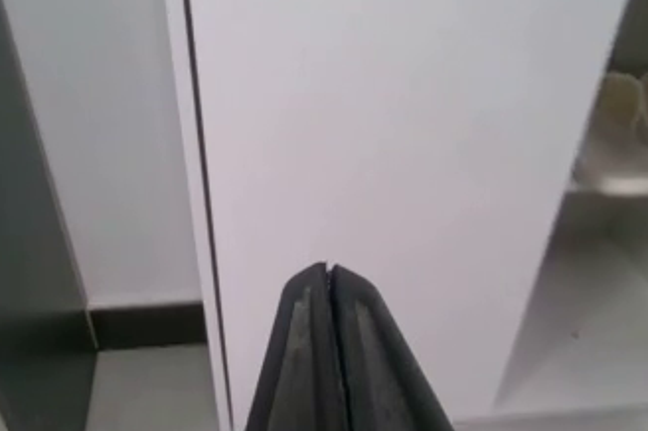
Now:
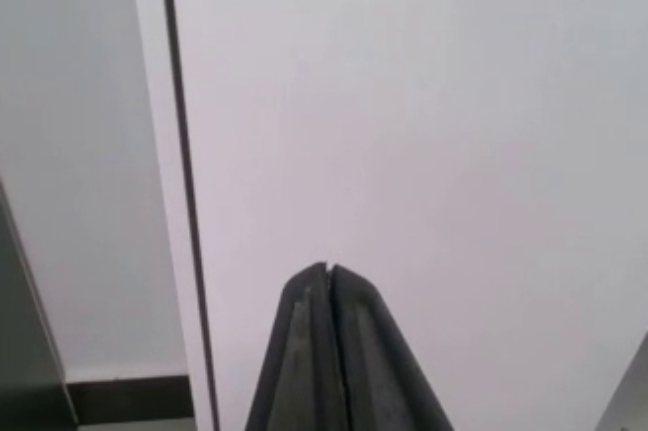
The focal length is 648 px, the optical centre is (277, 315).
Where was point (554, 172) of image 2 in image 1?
[468, 61]
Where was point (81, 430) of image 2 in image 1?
[101, 355]
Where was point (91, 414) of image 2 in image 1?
[110, 339]
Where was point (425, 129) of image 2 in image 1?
[368, 24]
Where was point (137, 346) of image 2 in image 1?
[152, 277]
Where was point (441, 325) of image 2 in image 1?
[393, 196]
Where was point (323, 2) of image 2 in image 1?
out of view
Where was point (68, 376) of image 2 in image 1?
[90, 303]
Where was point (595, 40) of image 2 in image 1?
out of view
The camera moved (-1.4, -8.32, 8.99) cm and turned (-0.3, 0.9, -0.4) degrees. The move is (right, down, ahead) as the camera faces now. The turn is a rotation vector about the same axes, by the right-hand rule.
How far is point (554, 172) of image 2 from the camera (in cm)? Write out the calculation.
Match in image 1: (468, 61)
Lens distortion: small
Without the rotation = (468, 61) rotated by (0.3, -0.9, 0.4) degrees = (459, 60)
Shift in y = 60 - 172 = -112 px
Pixels from centre = 60 - 315 = -255 px
Depth = (focal length × move down - pixels from centre × move ahead) / shift = (648 × (-8.32) - (-255) × 8.99) / (-112) = (-5391.36 - (-2292.45)) / (-112) = -3098.91 / (-112) = 27.7 cm
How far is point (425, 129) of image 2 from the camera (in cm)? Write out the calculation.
Match in image 1: (368, 24)
Lens distortion: small
Without the rotation = (368, 24) rotated by (0.3, -0.9, 0.4) degrees = (360, 21)
Shift in y = 21 - 129 = -108 px
Pixels from centre = 21 - 315 = -294 px
Depth = (focal length × move down - pixels from centre × move ahead) / shift = (648 × (-8.32) - (-294) × 8.99) / (-108) = (-5391.36 - (-2643.06)) / (-108) = -2748.3 / (-108) = 25.4 cm
